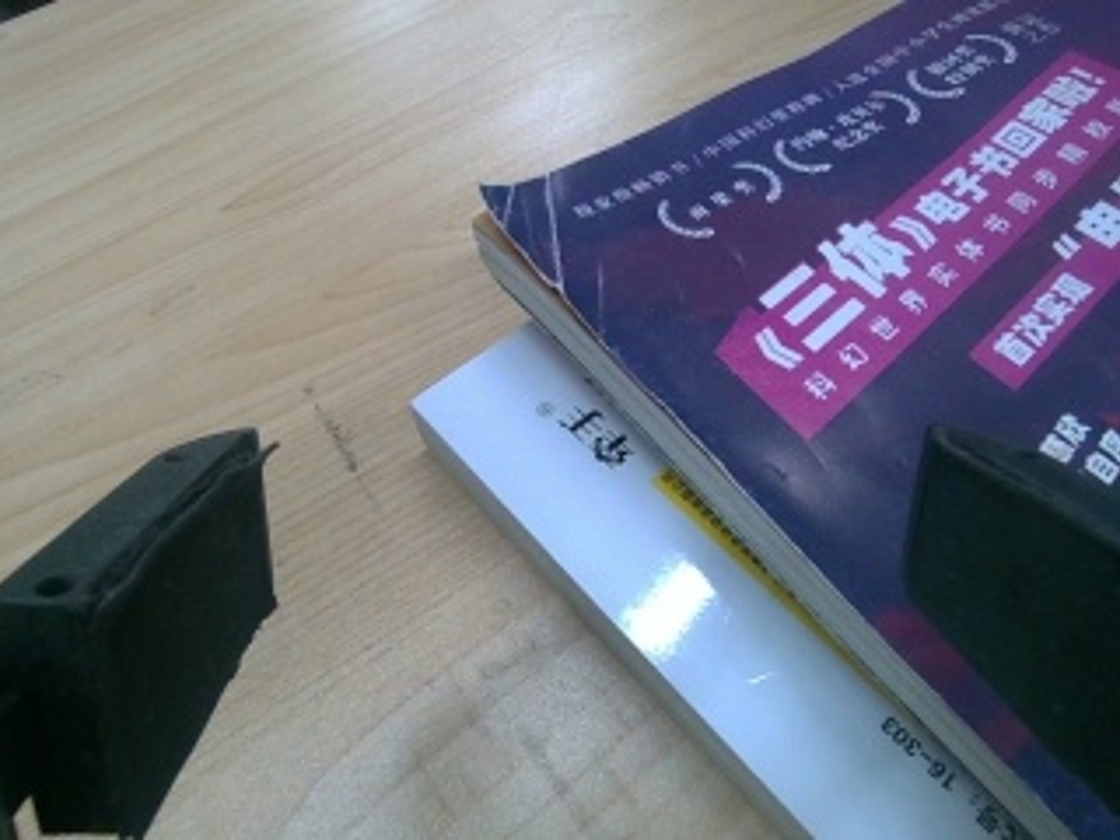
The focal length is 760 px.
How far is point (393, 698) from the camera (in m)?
0.146
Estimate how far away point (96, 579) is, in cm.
6.2
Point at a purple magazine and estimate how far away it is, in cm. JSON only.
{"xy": [922, 236], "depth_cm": 15.3}
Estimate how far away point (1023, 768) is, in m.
0.097
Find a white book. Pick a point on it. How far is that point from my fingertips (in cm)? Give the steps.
Where the fingertips would meet: at (575, 471), depth ~ 11.4 cm
White book: at (831, 754), depth ~ 11.6 cm
Forward = object depth - fingertip depth = 11.6 - 11.4 = 0.2 cm
Right of the fingertips ~ 4.0 cm
Down from the fingertips ~ 4.4 cm
Straight-line distance = sqrt(forward**2 + right**2 + down**2) = sqrt(0.2**2 + 4.0**2 + 4.4**2) = 5.9 cm
